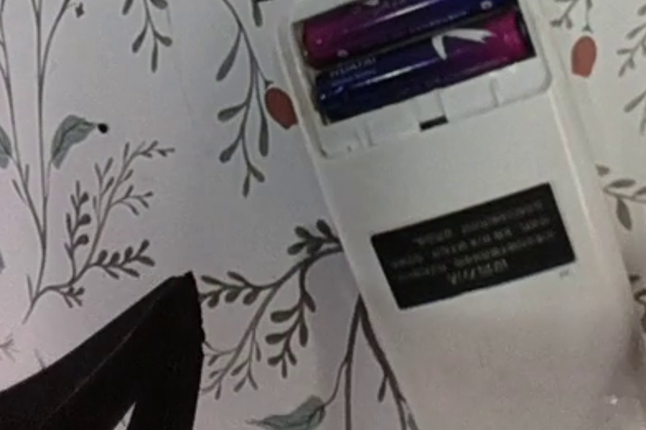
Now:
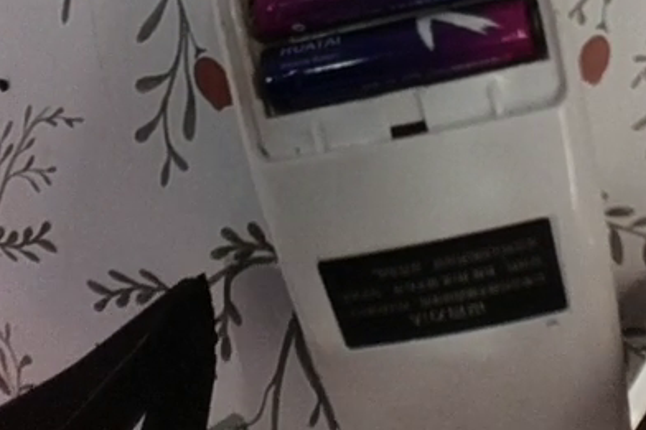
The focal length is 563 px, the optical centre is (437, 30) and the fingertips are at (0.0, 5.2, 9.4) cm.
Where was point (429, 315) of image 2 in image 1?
[463, 274]
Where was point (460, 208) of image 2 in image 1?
[478, 181]
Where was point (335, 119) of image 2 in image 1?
[376, 121]
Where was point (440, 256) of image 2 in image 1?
[467, 222]
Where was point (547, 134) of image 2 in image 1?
[541, 115]
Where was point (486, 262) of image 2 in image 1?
[504, 225]
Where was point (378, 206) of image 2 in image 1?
[413, 186]
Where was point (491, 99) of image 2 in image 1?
[494, 92]
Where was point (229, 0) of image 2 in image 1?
[288, 38]
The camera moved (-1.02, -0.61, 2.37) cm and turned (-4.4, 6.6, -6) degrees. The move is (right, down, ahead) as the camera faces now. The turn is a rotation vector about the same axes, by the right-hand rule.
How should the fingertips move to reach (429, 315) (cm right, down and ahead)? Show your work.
Same point in image 1: (463, 274)
Lens distortion: noticeable, but triangulation still works here
Without the rotation = (463, 274) rotated by (4.4, -6.6, 6) degrees = (376, 223)
Shift in y = 223 - 315 = -92 px
Pixels from centre = 223 - 30 = 193 px
Depth = (focal length · move down - pixels from centre · move ahead) / shift = (563 · (-0.61) - 193 · 2.37) / (-92) = (-343.43 - 457.41) / (-92) = -800.84 / (-92) = 8.7 cm
Right of the camera ≈ -0.1 cm
Down from the camera ≈ 4.8 cm
From the fingertips = (right, down, depth) - fingertips = (-0.1, 4.8, 8.7) - (0.0, 5.2, 9.4) = (-0.1, -0.4, -0.7) cm
Would the fingertips close on that exact spot? yes
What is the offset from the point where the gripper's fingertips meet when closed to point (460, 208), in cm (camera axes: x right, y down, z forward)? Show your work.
Same point in image 1: (478, 181)
Lens distortion: small
Without the rotation = (478, 181) rotated by (4.4, -6.6, 6) degrees = (400, 136)
Shift in y = 136 - 208 = -72 px
Pixels from centre = 136 - 30 = 106 px
Depth = (focal length · move down - pixels from centre · move ahead) / shift = (563 · (-0.61) - 106 · 2.37) / (-72) = (-343.43 - 251.22) / (-72) = -594.65 / (-72) = 8.3 cm
Right of the camera = (x - centre x) · depth / focal length = (460 - 437) · 8.3 / 563 = 0.3 cm
Down from the camera = (y - centre y) · depth / focal length = (208 - 30) · 8.3 / 563 = 2.6 cm
From the fingertips = (right, down, depth) - fingertips = (0.3, 2.6, 8.3) - (0.0, 5.2, 9.4) = (0.3, -2.6, -1.1) cm
Would the fingertips close on that exact spot? no
